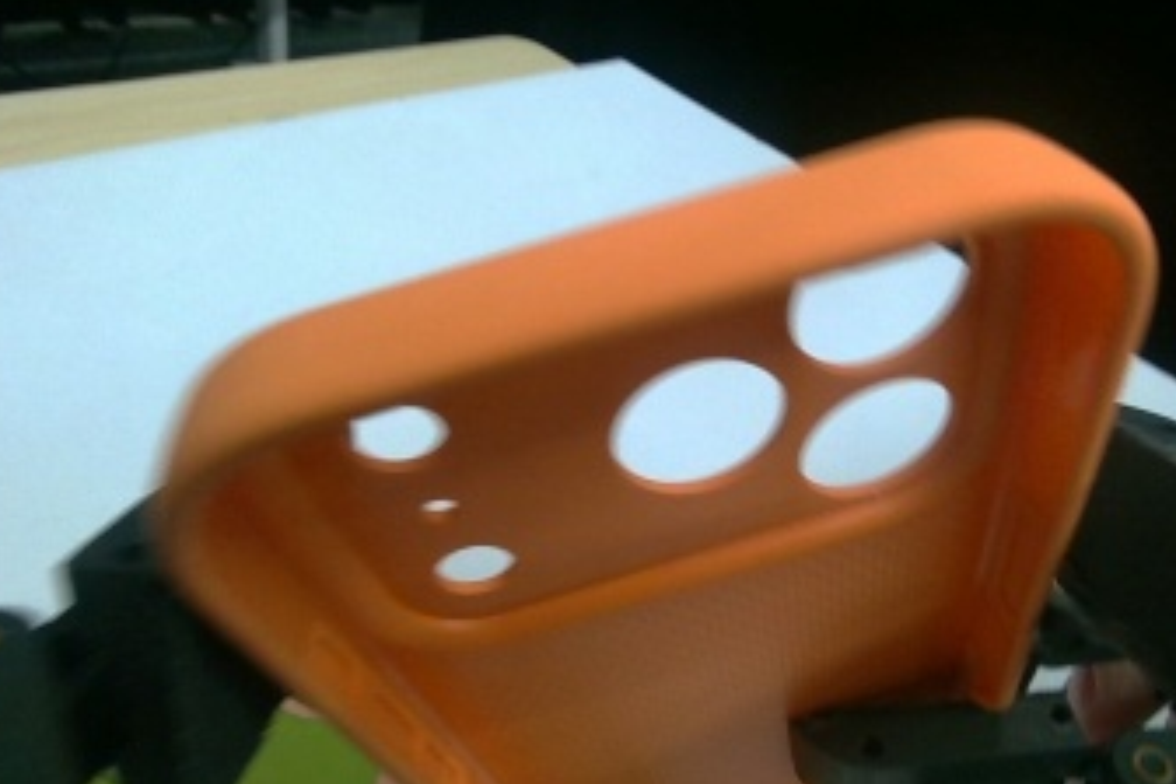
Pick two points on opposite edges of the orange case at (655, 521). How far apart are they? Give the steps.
Actual size: about 7.5 cm
Opposite edges: (245, 647), (1119, 380)
Size in the image = sqrt((1119 - 245)^2 + (647 - 380)^2) = 914 px
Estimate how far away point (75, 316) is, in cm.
25.1
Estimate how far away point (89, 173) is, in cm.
30.5
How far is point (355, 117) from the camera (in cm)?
38.8
